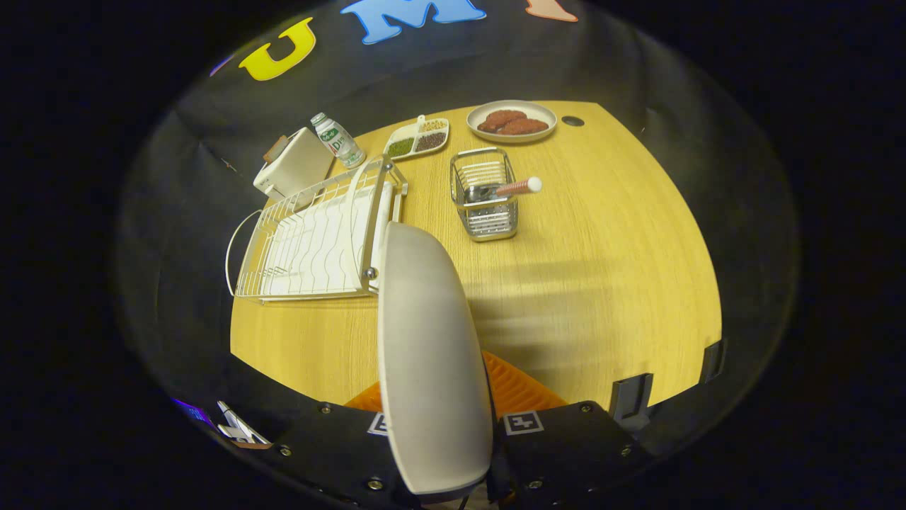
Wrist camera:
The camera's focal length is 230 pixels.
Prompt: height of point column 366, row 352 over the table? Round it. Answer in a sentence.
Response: Measured up from the table, point column 366, row 352 is at 0 centimeters.

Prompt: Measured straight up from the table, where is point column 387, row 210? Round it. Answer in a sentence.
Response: Point column 387, row 210 is 2 centimeters above the table.

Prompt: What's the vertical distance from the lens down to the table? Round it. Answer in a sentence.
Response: The lens's height over the table is 30 centimeters.

